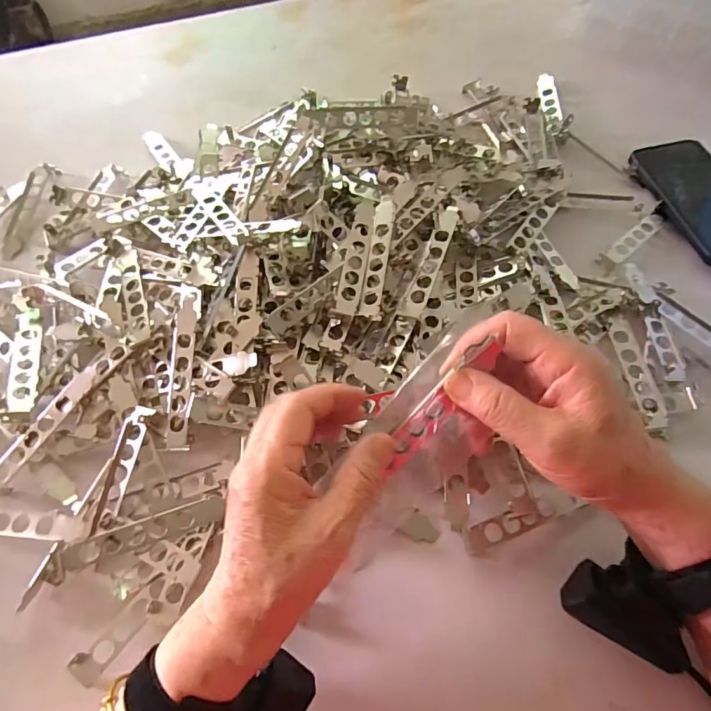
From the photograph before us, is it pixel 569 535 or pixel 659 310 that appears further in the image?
pixel 659 310

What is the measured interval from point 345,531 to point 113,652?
196 millimetres

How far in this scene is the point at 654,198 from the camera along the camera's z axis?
480mm

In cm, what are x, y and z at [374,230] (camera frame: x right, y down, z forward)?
(1.7, -11.0, 41.8)

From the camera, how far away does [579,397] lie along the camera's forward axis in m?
0.25

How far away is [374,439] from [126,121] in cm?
52.0

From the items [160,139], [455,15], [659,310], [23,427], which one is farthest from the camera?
[455,15]

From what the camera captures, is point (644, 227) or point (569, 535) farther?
point (644, 227)

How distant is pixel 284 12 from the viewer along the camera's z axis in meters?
0.65

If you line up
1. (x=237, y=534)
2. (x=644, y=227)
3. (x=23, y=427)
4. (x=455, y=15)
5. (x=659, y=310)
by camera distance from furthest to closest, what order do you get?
(x=455, y=15) > (x=644, y=227) > (x=659, y=310) > (x=23, y=427) > (x=237, y=534)

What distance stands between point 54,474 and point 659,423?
1.559 ft

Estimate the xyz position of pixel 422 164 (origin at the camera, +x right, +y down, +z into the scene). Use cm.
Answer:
(6.7, -19.2, 47.5)

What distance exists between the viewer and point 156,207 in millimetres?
459

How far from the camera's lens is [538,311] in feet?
1.37

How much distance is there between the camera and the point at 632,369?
0.39m

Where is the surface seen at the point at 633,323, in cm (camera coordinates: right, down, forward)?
(24.5, -2.8, 41.7)

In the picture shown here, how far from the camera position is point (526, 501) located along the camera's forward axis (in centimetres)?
34.8

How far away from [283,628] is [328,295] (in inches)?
9.65

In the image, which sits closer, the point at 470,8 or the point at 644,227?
the point at 644,227

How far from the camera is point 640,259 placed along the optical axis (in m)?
0.45

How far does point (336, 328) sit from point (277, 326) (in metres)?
0.05

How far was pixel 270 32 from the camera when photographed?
2.058 ft

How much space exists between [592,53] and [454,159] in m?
0.24
